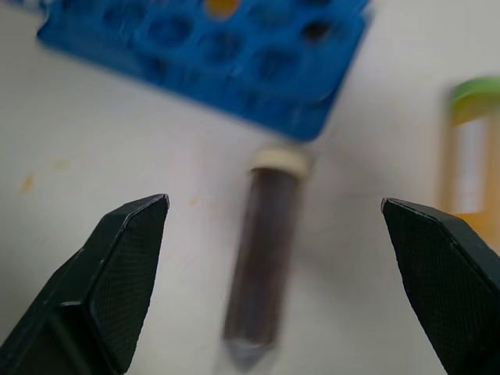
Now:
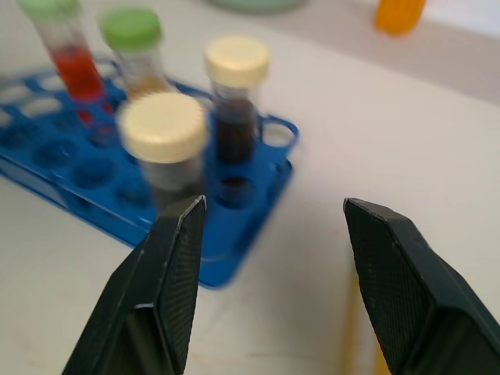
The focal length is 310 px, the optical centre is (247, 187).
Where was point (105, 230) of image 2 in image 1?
[179, 93]
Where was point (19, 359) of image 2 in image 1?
hidden
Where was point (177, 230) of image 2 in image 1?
on the gripper
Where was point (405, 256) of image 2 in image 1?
on the gripper
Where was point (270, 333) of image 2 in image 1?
[359, 170]
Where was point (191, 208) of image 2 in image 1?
on the gripper
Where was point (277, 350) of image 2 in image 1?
[368, 184]
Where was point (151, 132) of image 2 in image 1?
out of view
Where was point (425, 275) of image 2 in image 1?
on the gripper
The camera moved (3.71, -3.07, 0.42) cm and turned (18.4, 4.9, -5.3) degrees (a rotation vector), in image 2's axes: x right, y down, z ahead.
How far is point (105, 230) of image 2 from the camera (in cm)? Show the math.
In image 1: (179, 93)
Lens distortion: small
Without the rotation = (179, 93) rotated by (-18.4, -4.9, 5.3) degrees = (159, 187)
Disparity in x = 159 − 105 = 54 px
Pixels from centre = 159 − 247 = -88 px
Depth = (focal length × move right − pixels from centre × move ahead) ÷ disparity = (310 × 3.71 − (-88) × 0.42) ÷ 54 = (1150.1 − (-36.96)) ÷ 54 = 1187.06 ÷ 54 = 22.0 cm
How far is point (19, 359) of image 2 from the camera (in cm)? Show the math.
In image 1: hidden, so can't triangulate
Estimated depth ≈ 17.3 cm
